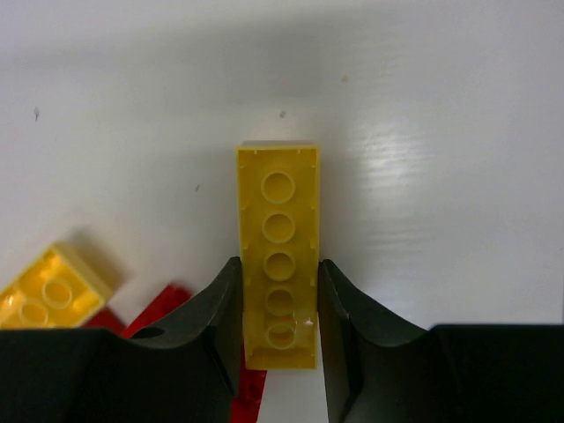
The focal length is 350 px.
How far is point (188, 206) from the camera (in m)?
0.15
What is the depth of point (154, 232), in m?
0.15
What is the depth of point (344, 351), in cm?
8.3
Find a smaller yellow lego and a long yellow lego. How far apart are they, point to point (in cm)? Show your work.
Smaller yellow lego: pixel (48, 285), depth: about 13.9 cm
Long yellow lego: pixel (279, 239), depth: about 13.0 cm
Difference across the image: about 9.6 cm
Depth difference = 13.9 - 13.0 = 0.9 cm
Straight-line distance = sqrt(difference across the image^2 + depth difference^2) = sqrt(9.6^2 + 0.9^2) = 9.6 cm
